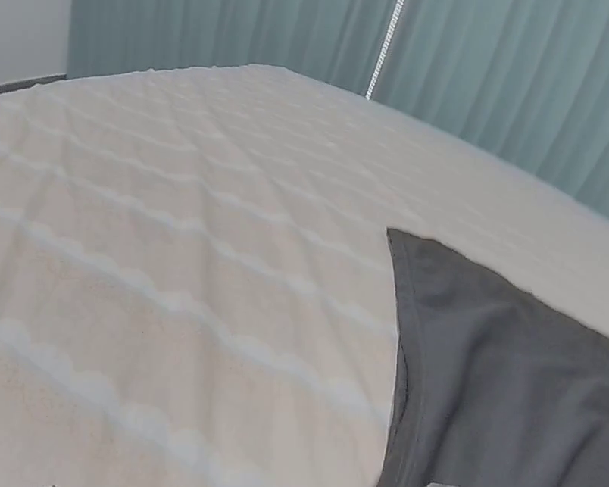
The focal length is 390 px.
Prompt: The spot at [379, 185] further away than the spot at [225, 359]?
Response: Yes.

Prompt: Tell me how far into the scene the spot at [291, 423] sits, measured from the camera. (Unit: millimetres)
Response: 181

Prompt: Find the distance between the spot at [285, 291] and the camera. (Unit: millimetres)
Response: 271

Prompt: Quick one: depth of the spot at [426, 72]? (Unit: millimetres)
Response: 1562

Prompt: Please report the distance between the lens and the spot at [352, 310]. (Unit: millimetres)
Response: 280

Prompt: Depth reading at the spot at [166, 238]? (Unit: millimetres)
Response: 272

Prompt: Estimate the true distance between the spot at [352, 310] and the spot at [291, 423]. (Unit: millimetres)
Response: 114

